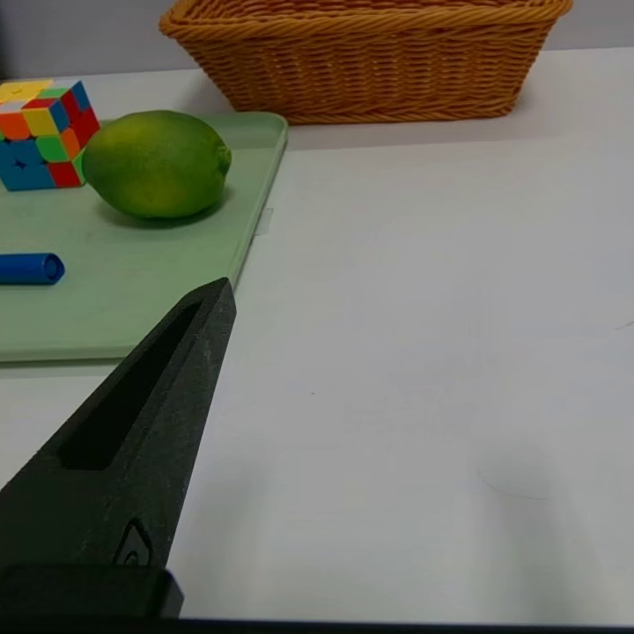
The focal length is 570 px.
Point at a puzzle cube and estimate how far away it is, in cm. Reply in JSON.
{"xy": [32, 121], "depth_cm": 36.2}
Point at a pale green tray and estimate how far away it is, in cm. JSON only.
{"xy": [137, 261], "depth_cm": 32.4}
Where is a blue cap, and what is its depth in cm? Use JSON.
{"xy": [20, 267], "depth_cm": 30.3}
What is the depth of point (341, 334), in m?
0.27
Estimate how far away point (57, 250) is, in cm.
33.5
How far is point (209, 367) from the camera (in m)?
0.11
